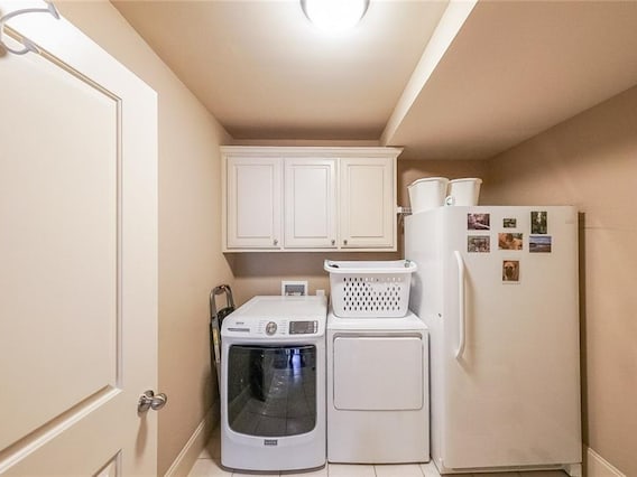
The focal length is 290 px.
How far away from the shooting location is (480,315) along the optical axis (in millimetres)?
1578

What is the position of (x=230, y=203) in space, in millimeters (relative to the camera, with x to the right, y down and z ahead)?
(-707, -286, 2357)

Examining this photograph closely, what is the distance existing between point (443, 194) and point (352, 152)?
0.79m

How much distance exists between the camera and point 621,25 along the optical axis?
0.96m

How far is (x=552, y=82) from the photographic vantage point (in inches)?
52.2

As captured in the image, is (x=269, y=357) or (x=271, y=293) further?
(x=271, y=293)

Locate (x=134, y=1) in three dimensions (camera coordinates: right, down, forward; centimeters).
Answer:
(-73, -94, 117)

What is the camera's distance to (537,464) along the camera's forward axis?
157cm

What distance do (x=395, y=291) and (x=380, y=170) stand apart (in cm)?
101

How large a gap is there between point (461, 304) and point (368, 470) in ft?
3.85

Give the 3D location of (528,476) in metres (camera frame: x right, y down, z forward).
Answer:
(1.26, 1.42, 1.64)

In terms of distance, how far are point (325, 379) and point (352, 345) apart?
0.27m

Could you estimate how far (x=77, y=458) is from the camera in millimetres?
691

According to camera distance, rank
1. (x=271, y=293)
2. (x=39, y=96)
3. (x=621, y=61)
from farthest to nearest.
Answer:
(x=271, y=293) → (x=621, y=61) → (x=39, y=96)

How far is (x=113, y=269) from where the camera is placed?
823 mm

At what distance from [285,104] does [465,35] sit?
1.25 m

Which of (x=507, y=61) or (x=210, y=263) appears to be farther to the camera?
(x=210, y=263)

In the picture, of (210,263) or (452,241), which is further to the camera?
(210,263)

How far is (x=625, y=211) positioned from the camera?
136 cm

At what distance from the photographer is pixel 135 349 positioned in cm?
89

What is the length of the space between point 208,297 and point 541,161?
2.57 m

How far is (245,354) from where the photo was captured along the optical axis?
70.7 inches

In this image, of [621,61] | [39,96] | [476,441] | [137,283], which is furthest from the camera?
[476,441]
